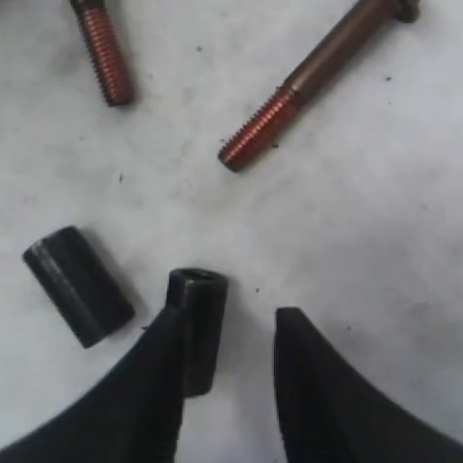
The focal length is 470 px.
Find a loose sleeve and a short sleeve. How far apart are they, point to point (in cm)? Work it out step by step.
Loose sleeve: at (77, 285), depth ≈ 13.7 cm
Short sleeve: at (200, 313), depth ≈ 13.6 cm
Gap across the image ≈ 3.6 cm
Depth gap = 13.7 - 13.6 = 0.1 cm
Total distance = √(gap across the image² + depth gap²) = √(3.6² + 0.1²) = 3.6 cm
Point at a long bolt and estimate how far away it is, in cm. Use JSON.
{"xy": [311, 81], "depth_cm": 13.5}
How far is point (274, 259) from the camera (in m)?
0.147
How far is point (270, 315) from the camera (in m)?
0.148
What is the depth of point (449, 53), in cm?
13.9
